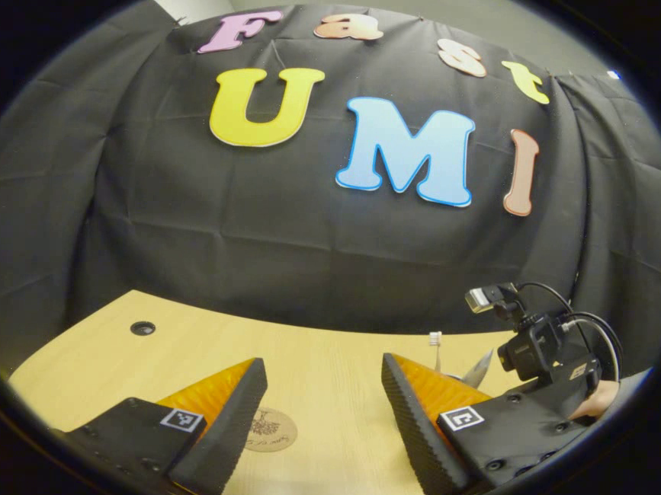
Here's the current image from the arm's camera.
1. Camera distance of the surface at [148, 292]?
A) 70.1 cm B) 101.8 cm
A) 70.1 cm
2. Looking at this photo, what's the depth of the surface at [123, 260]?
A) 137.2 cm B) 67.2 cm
B) 67.2 cm
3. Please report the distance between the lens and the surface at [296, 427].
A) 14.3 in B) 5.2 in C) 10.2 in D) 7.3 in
C) 10.2 in
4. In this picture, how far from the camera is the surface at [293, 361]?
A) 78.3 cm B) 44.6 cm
B) 44.6 cm
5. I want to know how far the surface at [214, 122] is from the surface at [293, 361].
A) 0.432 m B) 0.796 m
B) 0.796 m
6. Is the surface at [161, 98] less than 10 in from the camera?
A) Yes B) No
B) No
